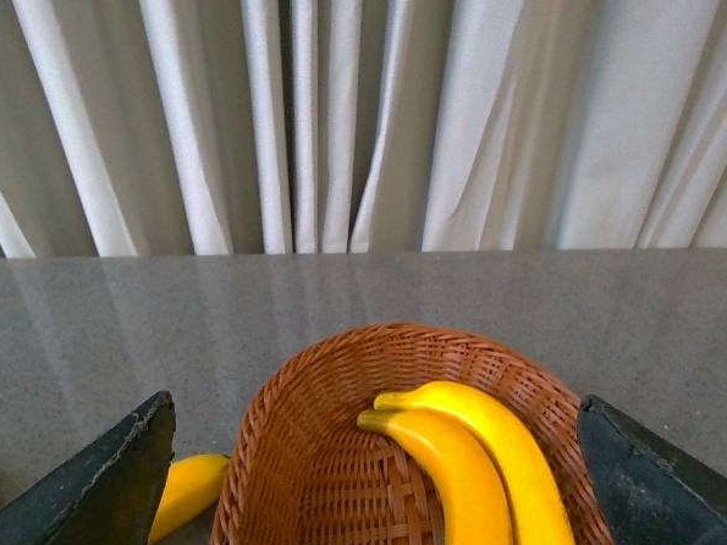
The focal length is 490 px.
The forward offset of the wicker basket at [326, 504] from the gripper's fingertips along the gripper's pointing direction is 144 mm.
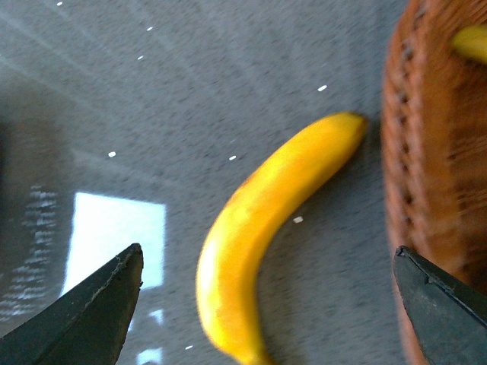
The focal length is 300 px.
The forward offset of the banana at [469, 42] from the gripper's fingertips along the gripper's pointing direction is 105 mm.
